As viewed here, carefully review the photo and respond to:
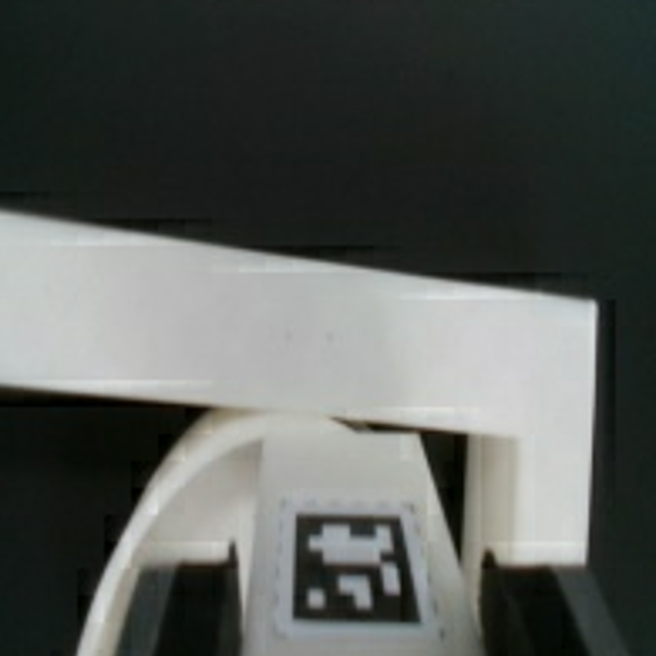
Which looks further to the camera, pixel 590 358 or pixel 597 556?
pixel 597 556

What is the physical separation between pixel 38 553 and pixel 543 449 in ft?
0.435

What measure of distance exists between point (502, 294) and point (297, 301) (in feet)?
0.164

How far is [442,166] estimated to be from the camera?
0.156 m

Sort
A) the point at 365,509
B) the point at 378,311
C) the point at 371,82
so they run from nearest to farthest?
the point at 365,509 < the point at 378,311 < the point at 371,82

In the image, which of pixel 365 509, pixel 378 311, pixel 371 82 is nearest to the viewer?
pixel 365 509

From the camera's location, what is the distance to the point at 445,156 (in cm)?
15.6

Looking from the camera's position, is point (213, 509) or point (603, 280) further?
point (603, 280)

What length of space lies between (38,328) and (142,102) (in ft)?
0.152

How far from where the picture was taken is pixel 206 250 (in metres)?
0.117

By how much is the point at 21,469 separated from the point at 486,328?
0.122 m

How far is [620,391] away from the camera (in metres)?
0.168

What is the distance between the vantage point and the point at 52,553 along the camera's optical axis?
0.471 feet

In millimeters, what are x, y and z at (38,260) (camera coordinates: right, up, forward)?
(-61, 8, 112)

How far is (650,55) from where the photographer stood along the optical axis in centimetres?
16.4

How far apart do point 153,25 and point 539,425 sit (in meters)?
0.116

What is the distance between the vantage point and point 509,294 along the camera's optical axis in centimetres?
12.9

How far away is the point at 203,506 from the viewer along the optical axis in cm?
13.9

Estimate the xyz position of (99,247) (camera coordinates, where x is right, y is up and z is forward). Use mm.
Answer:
(-49, 10, 114)

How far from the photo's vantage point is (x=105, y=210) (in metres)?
0.142

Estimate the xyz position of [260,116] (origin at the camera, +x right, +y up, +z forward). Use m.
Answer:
(-0.019, 0.033, 0.147)

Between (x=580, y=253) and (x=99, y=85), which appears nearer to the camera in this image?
(x=99, y=85)

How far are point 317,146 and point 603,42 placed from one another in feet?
0.293
